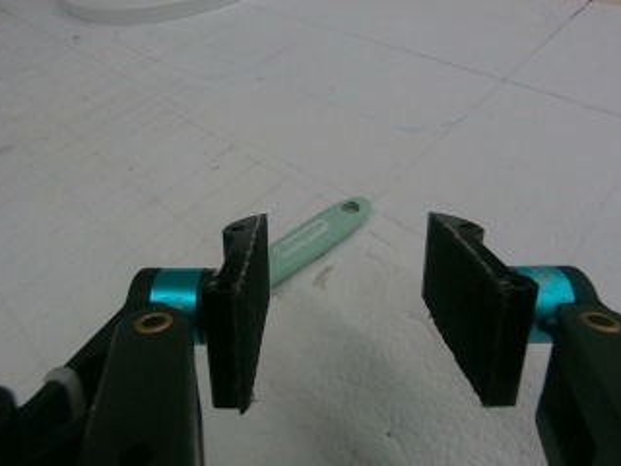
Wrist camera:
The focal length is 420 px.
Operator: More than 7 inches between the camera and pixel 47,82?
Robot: Yes.
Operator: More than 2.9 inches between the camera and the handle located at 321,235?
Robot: Yes.
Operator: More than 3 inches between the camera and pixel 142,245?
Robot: Yes.
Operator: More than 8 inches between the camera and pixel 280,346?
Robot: No.
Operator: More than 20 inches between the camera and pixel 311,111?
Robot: No.
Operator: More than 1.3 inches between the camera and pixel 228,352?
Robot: Yes.
